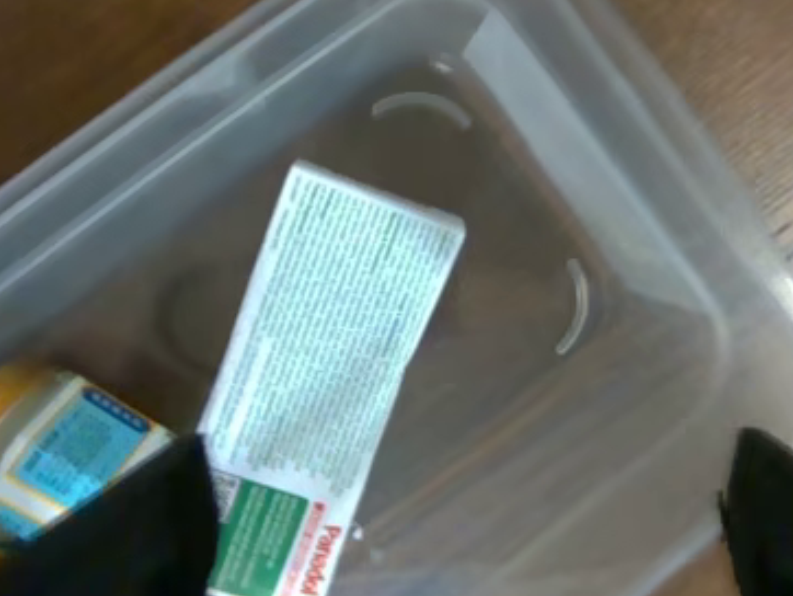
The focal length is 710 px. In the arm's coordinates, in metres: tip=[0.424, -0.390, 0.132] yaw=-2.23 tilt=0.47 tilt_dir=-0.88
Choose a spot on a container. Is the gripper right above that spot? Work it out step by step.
Container: at (439, 71)
Going straight down, the gripper lands at: (427, 323)
Offset right in the image ≈ 0.003 m
Offset up in the image ≈ 0.082 m
Image right, in the arm's axes = (cos(yaw), sin(yaw)) = (cos(-2.23), sin(-2.23)) = (-0.612, -0.790)
Image up, in the arm's axes = (-sin(yaw), cos(yaw)) = (0.790, -0.612)
Move = offset right × image right + offset up × image up = 0.003 × (-0.612, -0.790) + 0.082 × (0.790, -0.612) = (0.063, -0.053) m
Target = tip + move = (0.424, -0.390) + (0.063, -0.053) = (0.487, -0.443) m
Distance to move = √(0.063² + (-0.053)²) = 0.082 m
Lined up (within 0.02 m)? 0.082 ≥ 0.02, so no
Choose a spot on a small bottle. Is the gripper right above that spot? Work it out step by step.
Small bottle: at (40, 437)
Going straight down, the gripper lands at: (427, 323)
Offset right in the image ≈ -0.100 m
Offset up in the image ≈ -0.023 m
Image right, in the arm's axes = (cos(yaw), sin(yaw)) = (cos(-2.23), sin(-2.23)) = (-0.612, -0.790)
Image up, in the arm's axes = (-sin(yaw), cos(yaw)) = (0.790, -0.612)
Move = offset right × image right + offset up × image up = -0.100 × (-0.612, -0.790) + (-0.023) × (0.790, -0.612) = (0.043, 0.093) m
Target = tip + move = (0.424, -0.390) + (0.043, 0.093) = (0.467, -0.297) m
Distance to move = √(0.043² + 0.093²) = 0.102 m
Lined up (within 0.02 m)? 0.102 ≥ 0.02, so no
